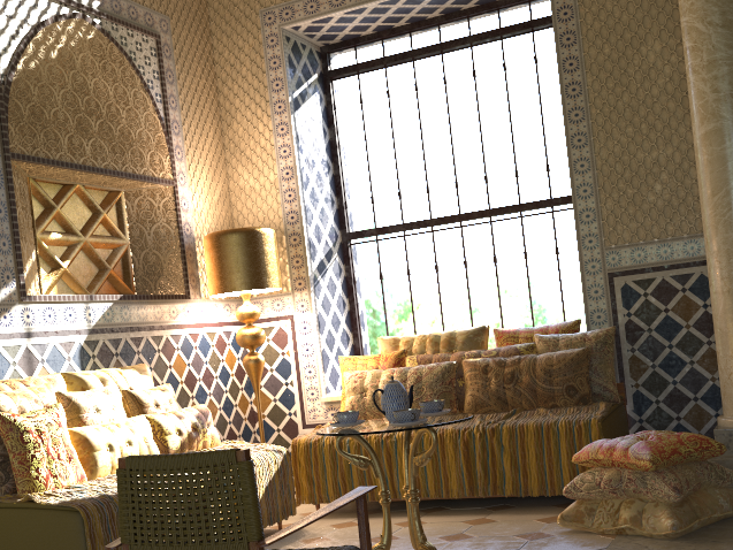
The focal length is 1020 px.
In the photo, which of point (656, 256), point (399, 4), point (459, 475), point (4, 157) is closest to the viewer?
point (4, 157)

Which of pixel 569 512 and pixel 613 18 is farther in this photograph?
pixel 613 18

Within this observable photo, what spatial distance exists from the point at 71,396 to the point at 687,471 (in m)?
4.54

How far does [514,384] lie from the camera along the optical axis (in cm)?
915

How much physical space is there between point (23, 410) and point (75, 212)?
2609 millimetres

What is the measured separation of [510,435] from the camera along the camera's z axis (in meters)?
8.61

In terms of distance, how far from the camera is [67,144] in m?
8.75

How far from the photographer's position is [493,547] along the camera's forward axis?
7.20 metres

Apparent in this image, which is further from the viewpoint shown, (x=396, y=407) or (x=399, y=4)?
(x=399, y=4)

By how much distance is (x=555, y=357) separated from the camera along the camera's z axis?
913cm

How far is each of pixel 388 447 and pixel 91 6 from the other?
190 inches

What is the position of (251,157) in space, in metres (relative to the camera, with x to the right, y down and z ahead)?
(-1.25, -1.27, 11.14)

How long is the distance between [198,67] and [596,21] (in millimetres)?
4090

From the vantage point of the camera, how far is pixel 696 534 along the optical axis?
22.9 feet

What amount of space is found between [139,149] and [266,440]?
344 cm

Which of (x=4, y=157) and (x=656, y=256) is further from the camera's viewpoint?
(x=656, y=256)

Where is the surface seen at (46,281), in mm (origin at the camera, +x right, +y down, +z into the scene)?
(-2759, 51, 8665)

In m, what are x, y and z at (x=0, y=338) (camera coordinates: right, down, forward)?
(-2.81, 0.48, 7.65)

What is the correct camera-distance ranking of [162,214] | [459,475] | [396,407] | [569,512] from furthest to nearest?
[162,214]
[459,475]
[569,512]
[396,407]

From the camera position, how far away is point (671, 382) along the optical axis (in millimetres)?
9419

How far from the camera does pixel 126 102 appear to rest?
9660mm

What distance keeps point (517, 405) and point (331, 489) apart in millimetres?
1844

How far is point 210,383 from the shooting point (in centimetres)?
1033
